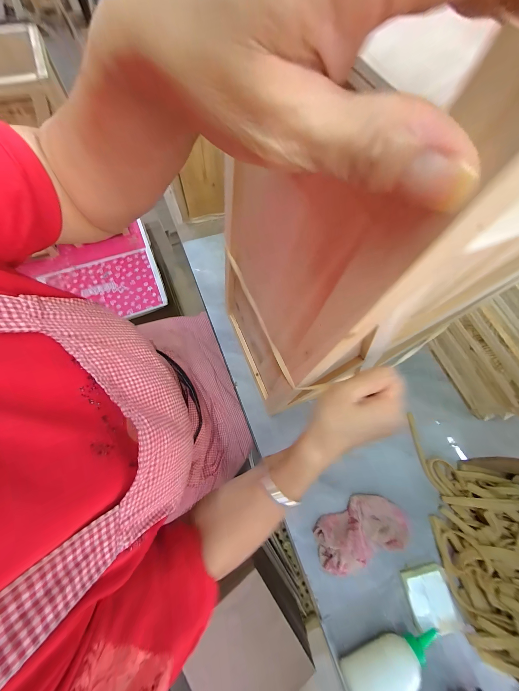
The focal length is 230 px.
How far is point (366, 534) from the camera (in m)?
0.366
